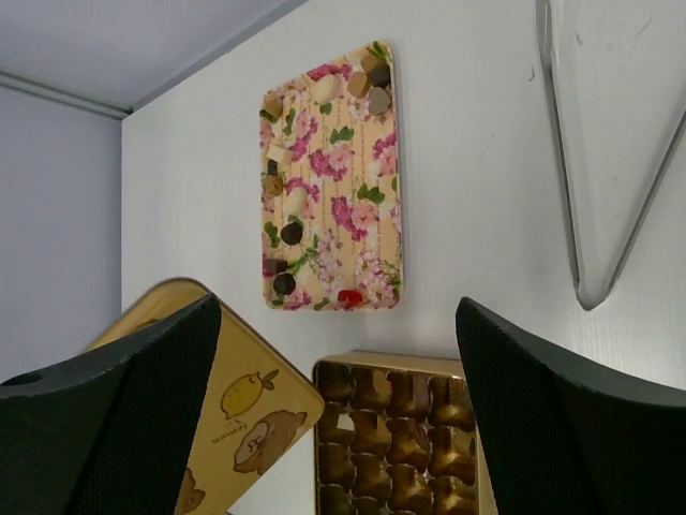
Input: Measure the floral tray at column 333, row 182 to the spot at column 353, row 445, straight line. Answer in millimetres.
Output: 291 mm
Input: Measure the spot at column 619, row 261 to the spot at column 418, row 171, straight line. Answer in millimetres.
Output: 200 mm
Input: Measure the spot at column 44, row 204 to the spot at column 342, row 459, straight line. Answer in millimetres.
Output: 728 mm
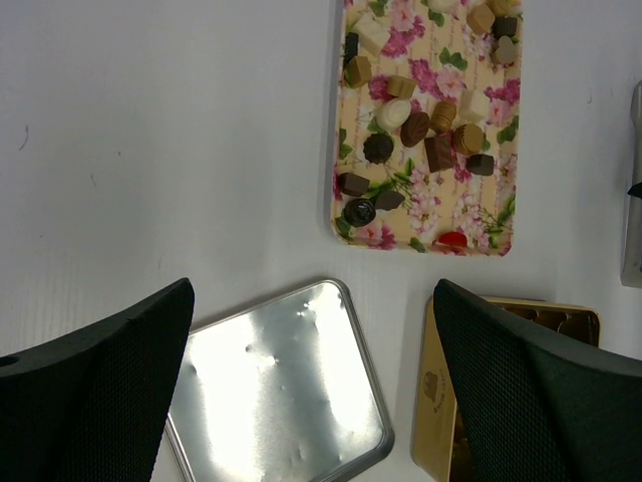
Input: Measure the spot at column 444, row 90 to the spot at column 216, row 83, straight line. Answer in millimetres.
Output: 232 mm
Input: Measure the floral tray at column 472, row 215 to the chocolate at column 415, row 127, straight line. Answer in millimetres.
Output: 116 mm
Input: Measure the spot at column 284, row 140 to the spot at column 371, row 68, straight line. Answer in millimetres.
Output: 108 mm
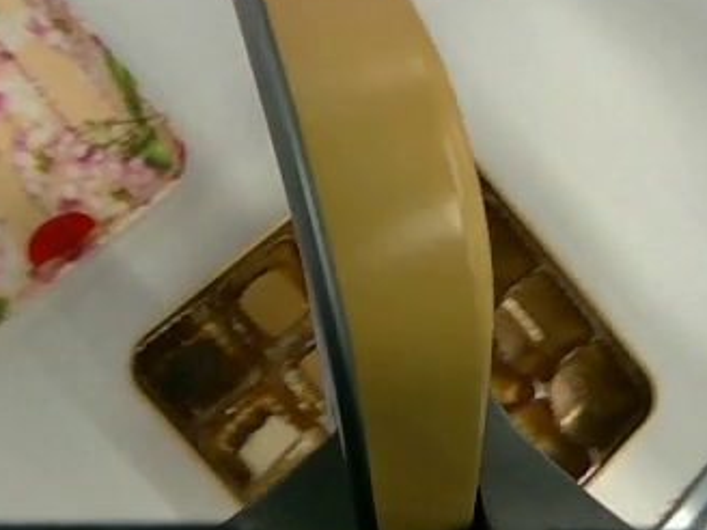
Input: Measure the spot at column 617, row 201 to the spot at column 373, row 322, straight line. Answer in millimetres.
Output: 423 mm
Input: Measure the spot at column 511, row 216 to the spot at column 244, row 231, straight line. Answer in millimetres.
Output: 131 mm
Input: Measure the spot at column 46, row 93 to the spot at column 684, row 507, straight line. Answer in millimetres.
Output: 384 mm
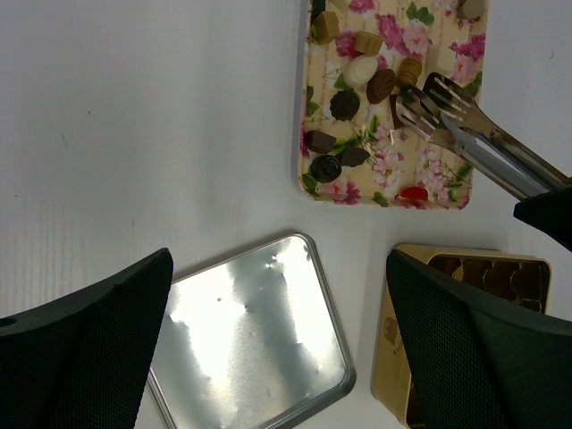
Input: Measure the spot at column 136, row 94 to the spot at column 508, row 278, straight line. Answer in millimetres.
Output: 417 mm
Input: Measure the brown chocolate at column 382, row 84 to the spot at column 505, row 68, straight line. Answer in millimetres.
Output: 190 mm
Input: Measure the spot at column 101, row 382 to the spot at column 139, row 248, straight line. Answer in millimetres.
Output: 220 mm
